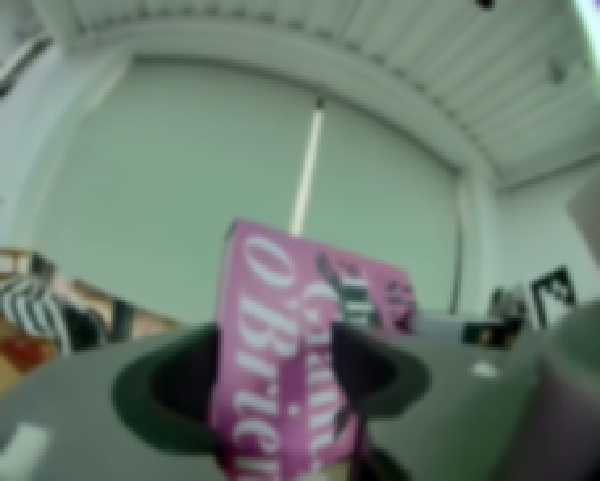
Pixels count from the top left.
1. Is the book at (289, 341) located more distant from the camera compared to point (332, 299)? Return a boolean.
false
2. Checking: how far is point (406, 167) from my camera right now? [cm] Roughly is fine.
The camera is 137cm from point (406, 167).
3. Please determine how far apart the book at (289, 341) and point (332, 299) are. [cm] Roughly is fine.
4cm or so.
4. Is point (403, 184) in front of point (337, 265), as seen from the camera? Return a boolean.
false
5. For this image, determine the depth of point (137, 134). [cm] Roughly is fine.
About 73cm from the camera.
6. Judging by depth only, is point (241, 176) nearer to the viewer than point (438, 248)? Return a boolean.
true
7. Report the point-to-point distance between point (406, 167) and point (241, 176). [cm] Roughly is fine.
approx 136cm
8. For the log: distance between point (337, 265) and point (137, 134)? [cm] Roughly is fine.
Estimated: 138cm.
